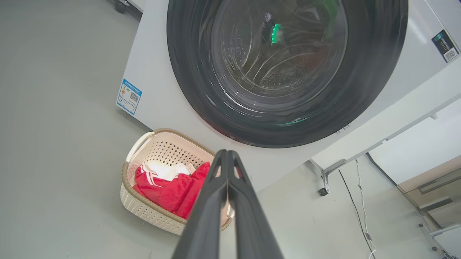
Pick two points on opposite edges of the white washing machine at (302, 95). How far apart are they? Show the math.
Real span ≈ 74.5 cm
Edge pixels: (117, 95), (405, 95)
Apparent span = 405 - 117 = 288 px
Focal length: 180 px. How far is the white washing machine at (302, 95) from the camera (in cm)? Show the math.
Depth = focal length · real span / apparent span = 180 · 74.5 / 288 = 46.6 cm
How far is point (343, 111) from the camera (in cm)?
37.9
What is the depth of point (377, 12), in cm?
28.6
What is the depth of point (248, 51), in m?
0.441
